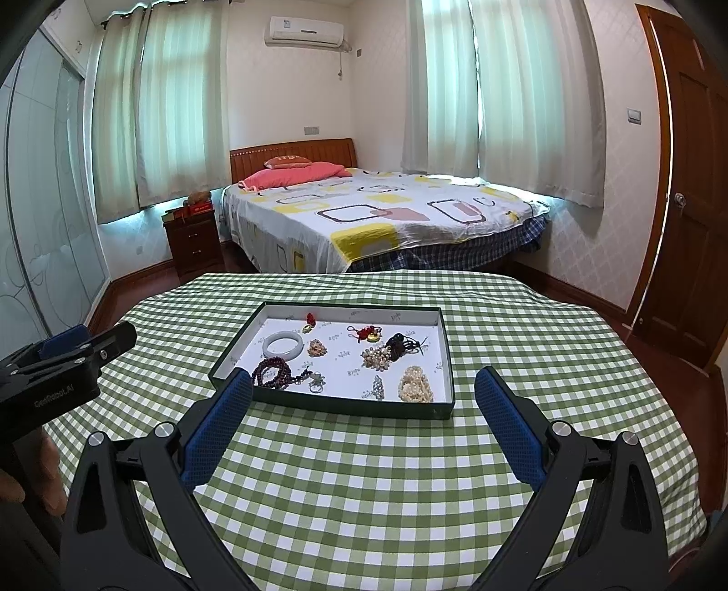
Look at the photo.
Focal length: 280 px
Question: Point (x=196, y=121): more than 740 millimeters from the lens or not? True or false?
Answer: True.

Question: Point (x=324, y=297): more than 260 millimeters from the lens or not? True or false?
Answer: True.

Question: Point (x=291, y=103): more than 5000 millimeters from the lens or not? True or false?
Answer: False.

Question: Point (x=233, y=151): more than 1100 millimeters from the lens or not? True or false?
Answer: True.

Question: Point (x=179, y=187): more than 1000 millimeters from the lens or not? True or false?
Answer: True.

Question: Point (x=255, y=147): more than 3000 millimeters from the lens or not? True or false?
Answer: False.

